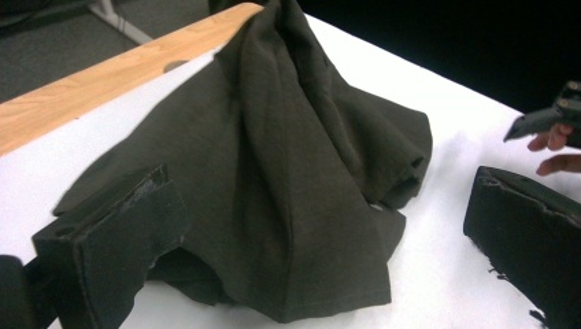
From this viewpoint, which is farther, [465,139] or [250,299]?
[465,139]

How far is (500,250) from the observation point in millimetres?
75

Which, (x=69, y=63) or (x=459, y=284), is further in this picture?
(x=69, y=63)

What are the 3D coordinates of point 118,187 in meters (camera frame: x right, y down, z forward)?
(-0.042, 0.005, 0.073)

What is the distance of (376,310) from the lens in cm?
23.1

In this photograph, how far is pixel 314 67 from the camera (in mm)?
227

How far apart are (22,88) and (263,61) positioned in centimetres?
141.4

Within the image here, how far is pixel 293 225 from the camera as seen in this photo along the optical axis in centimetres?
18.0

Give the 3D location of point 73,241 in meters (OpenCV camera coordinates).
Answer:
(-0.039, 0.014, 0.053)

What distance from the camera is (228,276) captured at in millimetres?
182

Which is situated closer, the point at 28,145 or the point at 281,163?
the point at 281,163

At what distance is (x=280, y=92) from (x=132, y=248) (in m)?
0.153

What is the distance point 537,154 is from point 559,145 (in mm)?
145

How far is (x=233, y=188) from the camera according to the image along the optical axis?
0.640ft

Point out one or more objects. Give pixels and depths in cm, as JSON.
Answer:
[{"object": "cloth", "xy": [295, 170], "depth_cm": 18.9}]

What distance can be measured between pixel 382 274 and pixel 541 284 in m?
0.150

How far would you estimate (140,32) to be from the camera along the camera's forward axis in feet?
4.776

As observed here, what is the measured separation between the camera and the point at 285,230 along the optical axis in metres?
0.180
